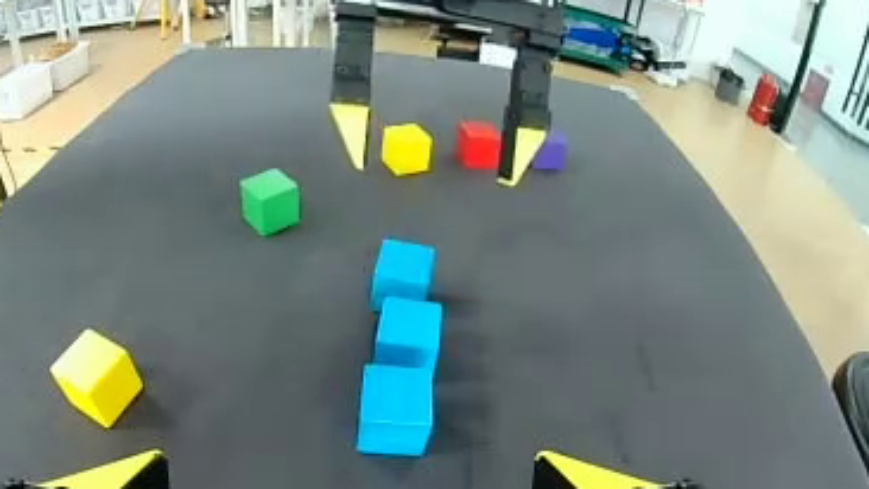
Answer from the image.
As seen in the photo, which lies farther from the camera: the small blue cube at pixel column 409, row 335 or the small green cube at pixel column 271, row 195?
small green cube

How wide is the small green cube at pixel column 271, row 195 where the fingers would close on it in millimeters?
40

